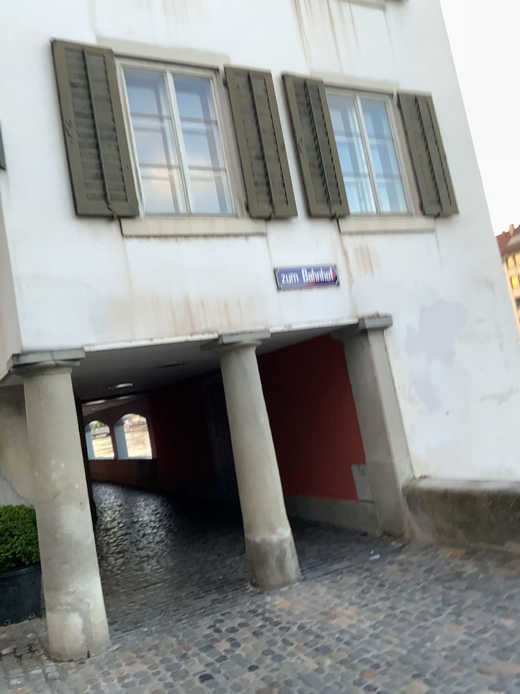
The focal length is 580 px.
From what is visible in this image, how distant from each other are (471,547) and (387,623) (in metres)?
1.55

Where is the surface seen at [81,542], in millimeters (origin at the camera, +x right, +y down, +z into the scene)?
(-1310, 1495, 4273)

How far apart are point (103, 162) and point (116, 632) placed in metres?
3.67

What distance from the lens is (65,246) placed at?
4.60 m

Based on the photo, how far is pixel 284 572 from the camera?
187 inches

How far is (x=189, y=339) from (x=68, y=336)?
100 cm

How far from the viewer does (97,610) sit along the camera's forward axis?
13.8ft

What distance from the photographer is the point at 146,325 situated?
479 cm

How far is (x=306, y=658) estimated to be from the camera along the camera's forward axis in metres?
3.50

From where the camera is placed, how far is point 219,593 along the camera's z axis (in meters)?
4.80

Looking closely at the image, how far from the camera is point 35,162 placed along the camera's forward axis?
4531mm

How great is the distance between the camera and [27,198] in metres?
4.49

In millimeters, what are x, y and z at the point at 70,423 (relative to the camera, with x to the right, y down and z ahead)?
(-1418, 628, 4359)

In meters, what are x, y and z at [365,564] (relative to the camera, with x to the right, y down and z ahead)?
(0.91, 1.92, 4.95)

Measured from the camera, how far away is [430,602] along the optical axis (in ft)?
13.1
